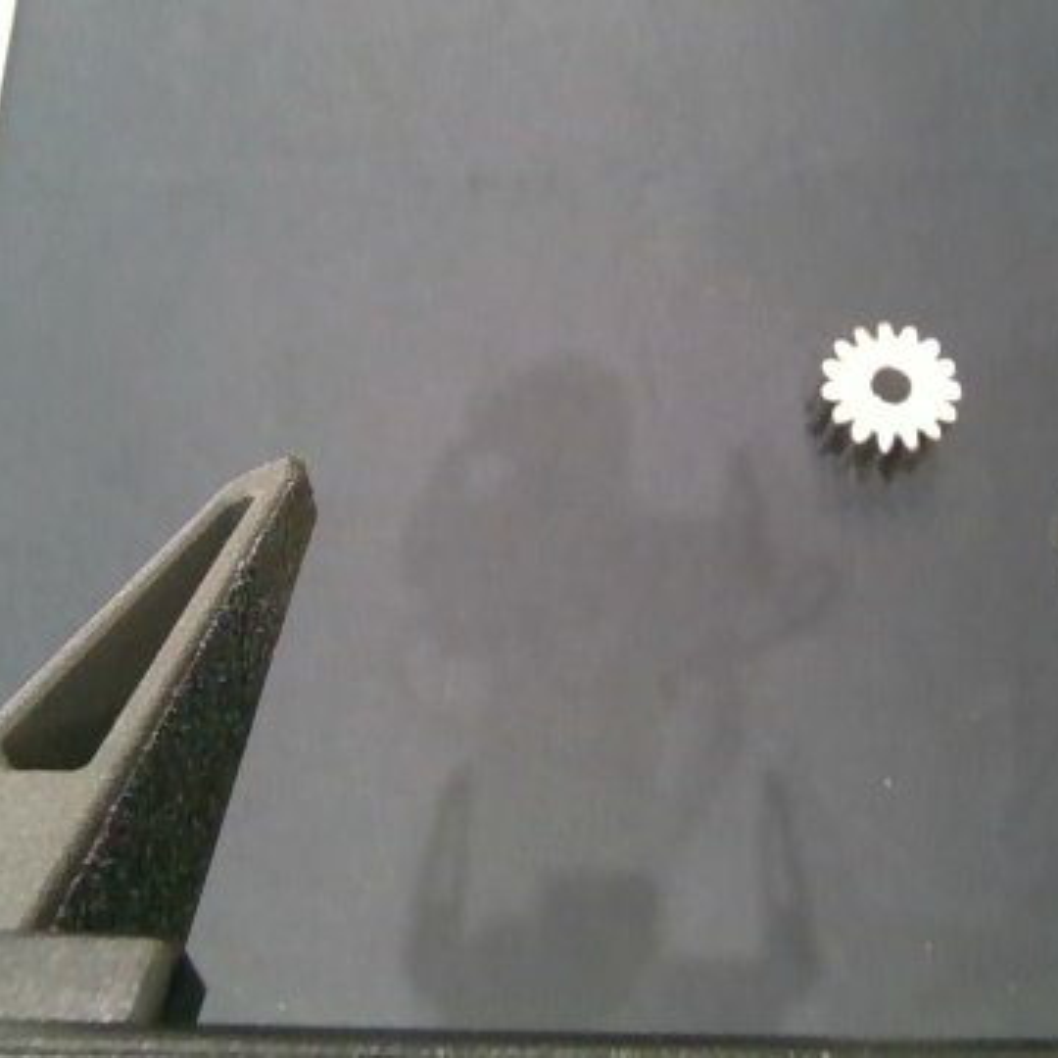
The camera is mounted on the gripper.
> Depth of the gear at x=883, y=401 from the viewer?
14.0 in
> How wide does the gear at x=883, y=401 measure?
1.9 in
